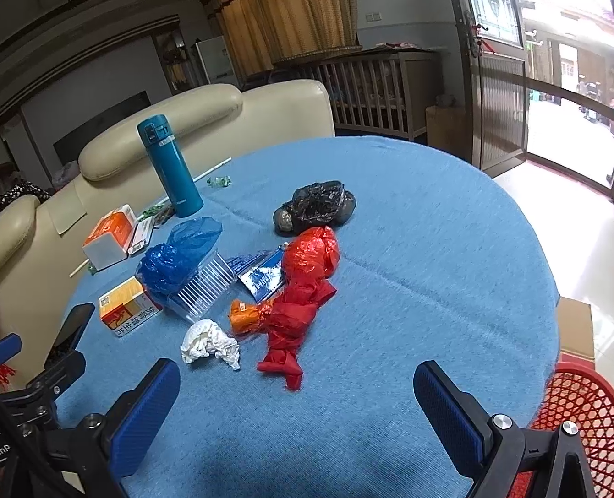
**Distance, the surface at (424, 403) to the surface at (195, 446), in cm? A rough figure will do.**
About 20 cm.

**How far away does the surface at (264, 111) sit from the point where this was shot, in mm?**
About 845 mm.

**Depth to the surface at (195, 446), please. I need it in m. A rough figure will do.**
About 0.18 m.

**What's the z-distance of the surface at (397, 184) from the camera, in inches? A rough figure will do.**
About 18 in.

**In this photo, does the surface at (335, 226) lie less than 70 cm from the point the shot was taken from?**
Yes.

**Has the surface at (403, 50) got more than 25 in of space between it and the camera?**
Yes.

